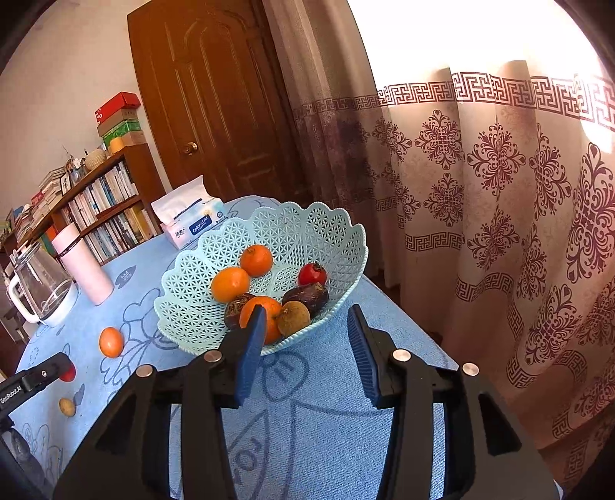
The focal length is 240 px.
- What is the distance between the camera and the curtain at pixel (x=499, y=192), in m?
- around 0.306 meters
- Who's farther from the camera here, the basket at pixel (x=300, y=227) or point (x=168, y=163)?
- point (x=168, y=163)
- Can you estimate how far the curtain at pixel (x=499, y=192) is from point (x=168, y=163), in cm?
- around 144.8 centimeters
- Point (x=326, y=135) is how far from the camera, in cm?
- around 79.8 centimeters
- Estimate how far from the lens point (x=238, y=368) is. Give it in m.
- around 0.075 meters
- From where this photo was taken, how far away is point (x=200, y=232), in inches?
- around 16.9 inches
